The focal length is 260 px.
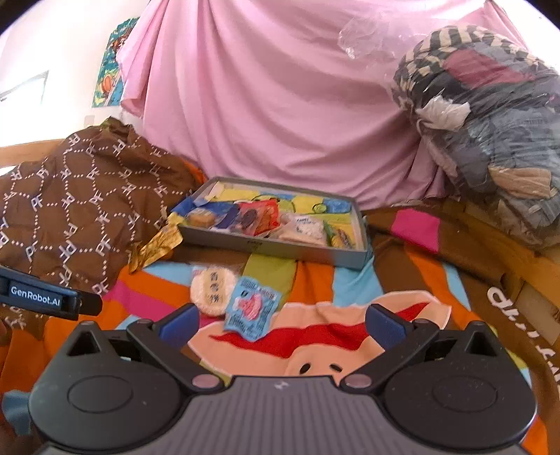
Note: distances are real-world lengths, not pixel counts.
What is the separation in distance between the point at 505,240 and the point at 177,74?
886mm

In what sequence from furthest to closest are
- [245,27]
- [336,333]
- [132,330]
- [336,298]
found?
1. [245,27]
2. [336,298]
3. [336,333]
4. [132,330]

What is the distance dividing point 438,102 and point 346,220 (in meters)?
0.323

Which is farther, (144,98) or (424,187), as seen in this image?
(144,98)

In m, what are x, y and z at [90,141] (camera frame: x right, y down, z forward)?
(-0.421, -0.222, 0.420)

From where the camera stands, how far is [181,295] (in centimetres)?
34.8

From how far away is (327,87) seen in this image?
1.896 feet

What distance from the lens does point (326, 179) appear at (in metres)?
0.625

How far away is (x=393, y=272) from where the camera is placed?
37.3cm

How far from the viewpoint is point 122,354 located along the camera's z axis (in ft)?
0.235

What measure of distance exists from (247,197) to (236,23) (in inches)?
20.26

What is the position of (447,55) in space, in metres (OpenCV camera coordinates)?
(0.292, -0.334, 0.297)

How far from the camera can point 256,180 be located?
624 mm

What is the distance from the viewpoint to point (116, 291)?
31.8cm

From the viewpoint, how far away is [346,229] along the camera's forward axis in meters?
0.526

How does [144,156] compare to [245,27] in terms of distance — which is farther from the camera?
[245,27]

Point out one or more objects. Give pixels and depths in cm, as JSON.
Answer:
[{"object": "round cracker", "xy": [212, 286], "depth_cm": 35.1}]

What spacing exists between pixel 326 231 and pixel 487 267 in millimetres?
300
